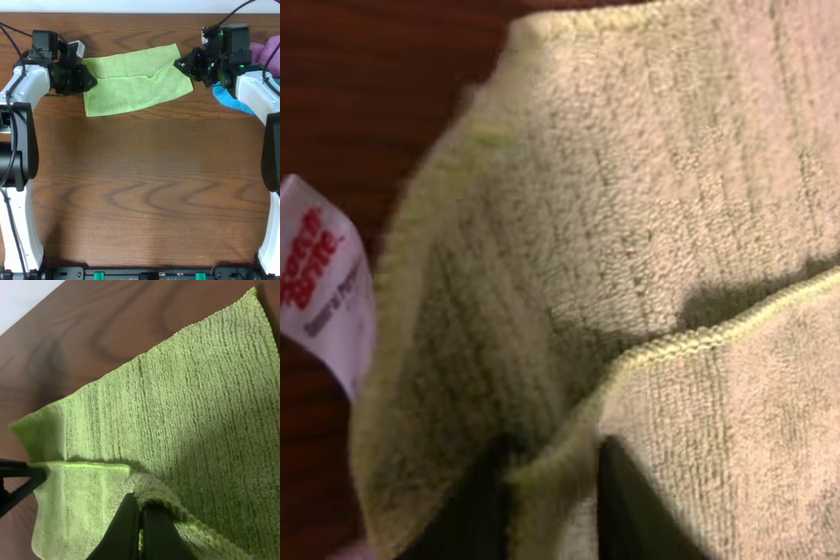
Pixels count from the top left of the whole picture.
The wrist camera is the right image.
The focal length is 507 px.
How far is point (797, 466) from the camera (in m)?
0.14
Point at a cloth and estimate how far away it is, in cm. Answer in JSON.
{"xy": [753, 280], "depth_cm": 13.9}
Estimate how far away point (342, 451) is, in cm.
8.8
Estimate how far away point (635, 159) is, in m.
0.12
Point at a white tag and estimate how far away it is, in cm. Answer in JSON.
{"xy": [299, 280], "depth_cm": 8.4}
